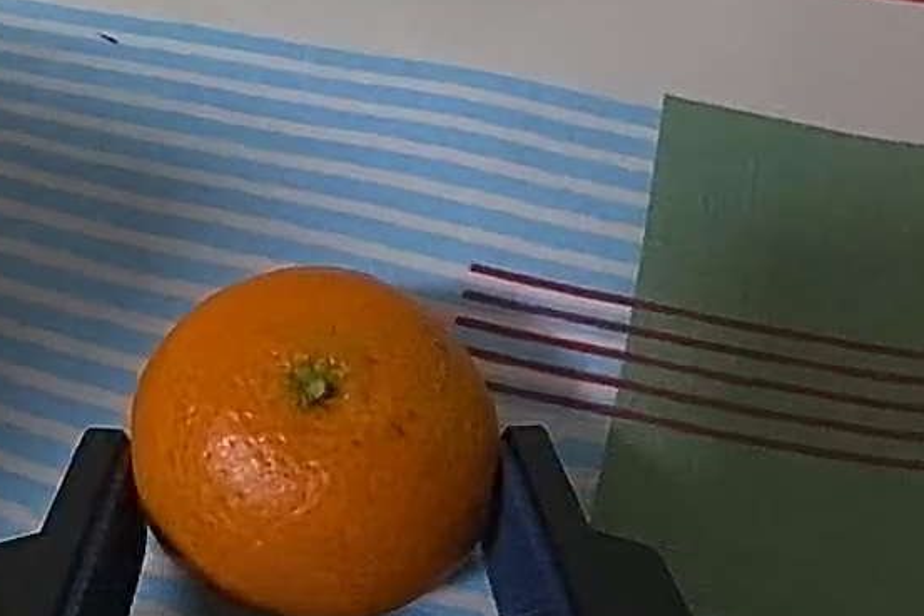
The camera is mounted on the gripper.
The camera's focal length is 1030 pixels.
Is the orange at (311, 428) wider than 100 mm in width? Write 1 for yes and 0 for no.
0
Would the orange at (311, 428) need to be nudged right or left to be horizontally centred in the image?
right
